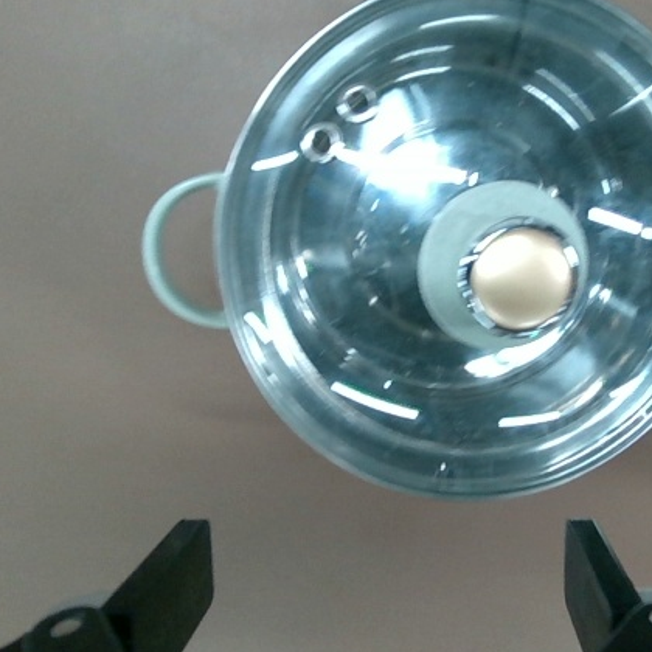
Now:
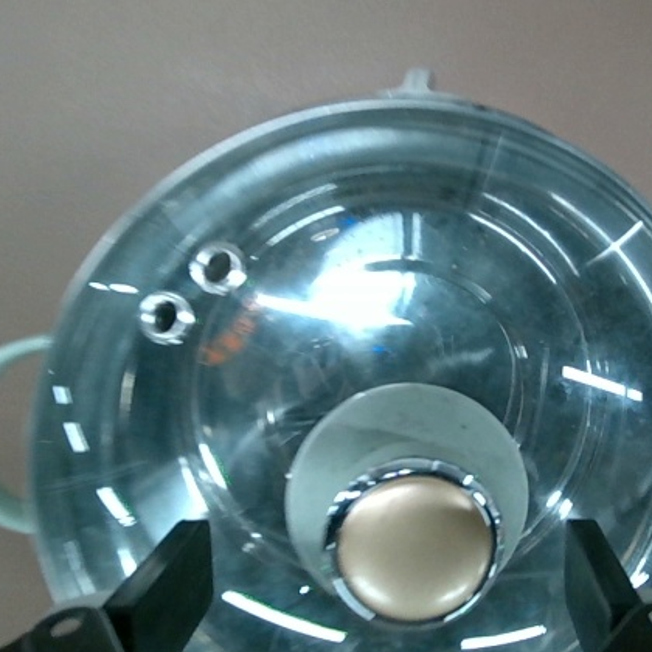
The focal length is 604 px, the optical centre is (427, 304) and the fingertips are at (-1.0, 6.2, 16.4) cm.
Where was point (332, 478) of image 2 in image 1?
[455, 248]
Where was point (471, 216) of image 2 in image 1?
[511, 79]
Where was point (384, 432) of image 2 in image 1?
[487, 215]
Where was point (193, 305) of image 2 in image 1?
[342, 131]
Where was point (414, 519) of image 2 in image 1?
[523, 255]
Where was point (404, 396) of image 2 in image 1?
[499, 189]
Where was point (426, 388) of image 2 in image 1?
[514, 184]
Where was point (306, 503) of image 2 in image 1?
[436, 267]
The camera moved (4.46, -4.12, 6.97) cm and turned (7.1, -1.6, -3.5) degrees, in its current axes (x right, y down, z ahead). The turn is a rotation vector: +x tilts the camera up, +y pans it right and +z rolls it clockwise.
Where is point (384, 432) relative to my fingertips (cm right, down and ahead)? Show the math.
Match in image 1: (487, 215)
Lens distortion: small
Without the rotation = (487, 215) rotated by (-7.1, 1.6, 3.5) degrees = (506, 295)
Parallax in y = 295 - 432 = -137 px
Pixels from centre = 295 - 304 = -9 px
Depth = (focal length * move down - pixels from centre * move ahead) / parallax = (604 * (-4.12) - (-9) * 6.97) / (-137) = (-2488.48 - (-62.73)) / (-137) = -2425.75 / (-137) = 17.7 cm
Right of the camera = (x - centre x) * depth / focal length = (384 - 427) * 17.7 / 604 = -1.3 cm
Down from the camera = (y - centre y) * depth / focal length = (432 - 304) * 17.7 / 604 = 3.8 cm
Offset = (right, down, depth) - fingertips = (-1.3, 3.8, 17.7) - (-1.0, 6.2, 16.4) = (-0.3, -2.4, 1.3) cm
If I closed now, would that point be between the fingertips? no
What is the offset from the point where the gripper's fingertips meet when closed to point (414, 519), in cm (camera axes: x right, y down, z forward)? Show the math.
Match in image 1: (523, 255)
Lens distortion: small
Without the rotation = (523, 255) rotated by (-7.1, 1.6, 3.5) degrees = (541, 336)
Parallax in y = 336 - 519 = -183 px
Pixels from centre = 336 - 304 = 32 px
Depth = (focal length * move down - pixels from centre * move ahead) / parallax = (604 * (-4.12) - 32 * 6.97) / (-183) = (-2488.48 - 223.04) / (-183) = -2711.52 / (-183) = 14.8 cm
Right of the camera = (x - centre x) * depth / focal length = (414 - 427) * 14.8 / 604 = -0.3 cm
Down from the camera = (y - centre y) * depth / focal length = (519 - 304) * 14.8 / 604 = 5.3 cm
Offset = (right, down, depth) - fingertips = (-0.3, 5.3, 14.8) - (-1.0, 6.2, 16.4) = (0.7, -0.9, -1.6) cm
If I closed now, would that point be between the fingertips? maybe
